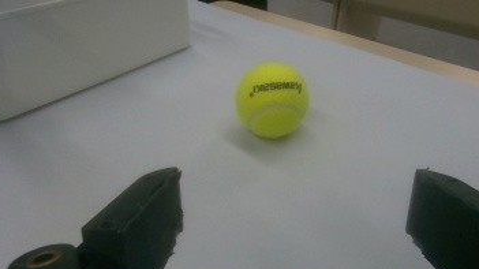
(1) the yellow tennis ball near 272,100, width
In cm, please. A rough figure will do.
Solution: about 6cm
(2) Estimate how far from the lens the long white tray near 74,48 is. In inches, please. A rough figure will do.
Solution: about 13in
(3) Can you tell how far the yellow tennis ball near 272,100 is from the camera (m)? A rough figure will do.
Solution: about 0.24m
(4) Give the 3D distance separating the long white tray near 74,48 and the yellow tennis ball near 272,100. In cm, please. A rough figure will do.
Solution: about 24cm
